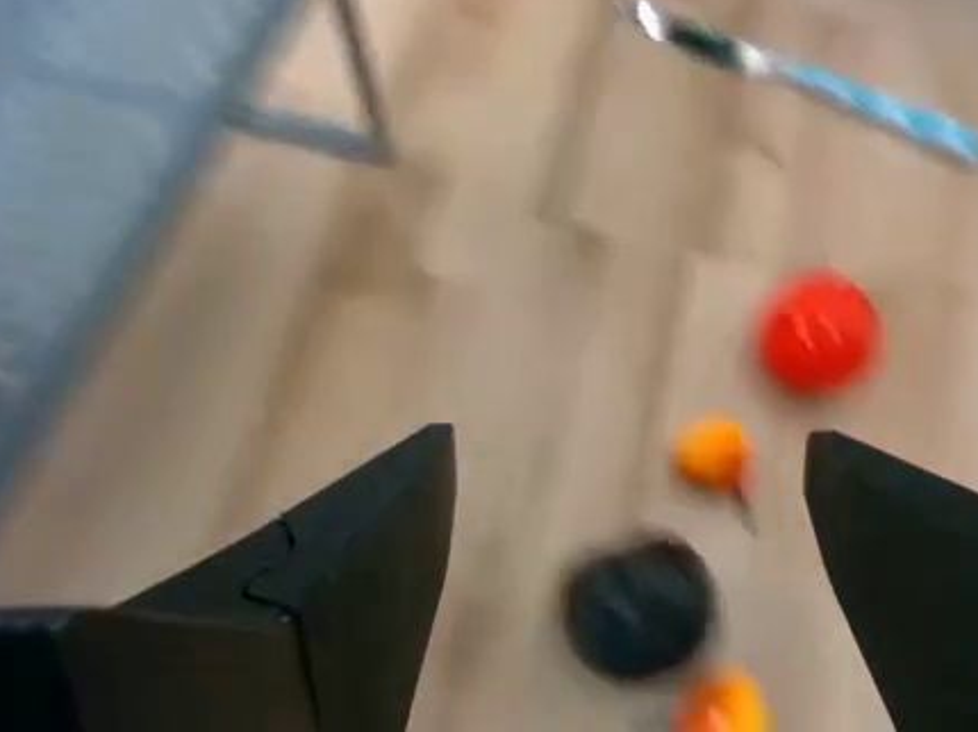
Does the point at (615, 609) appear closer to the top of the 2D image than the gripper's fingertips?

No.

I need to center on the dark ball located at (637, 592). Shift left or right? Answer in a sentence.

The dark ball located at (637, 592) lies to the gripper's right.

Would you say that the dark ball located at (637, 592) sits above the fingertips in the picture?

No.

